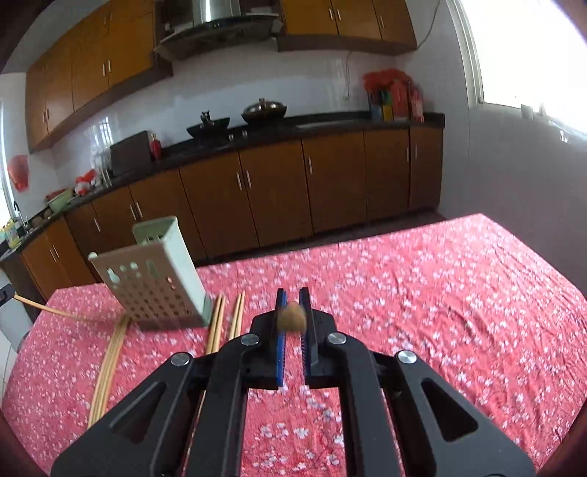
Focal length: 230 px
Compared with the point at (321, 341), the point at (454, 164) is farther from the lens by 1.29 meters.
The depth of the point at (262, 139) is 1.21 meters.
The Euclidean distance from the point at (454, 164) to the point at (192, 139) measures 2.09 meters.
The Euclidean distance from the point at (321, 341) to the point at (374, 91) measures 2.06 meters.
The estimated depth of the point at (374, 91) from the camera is 1.54 meters.
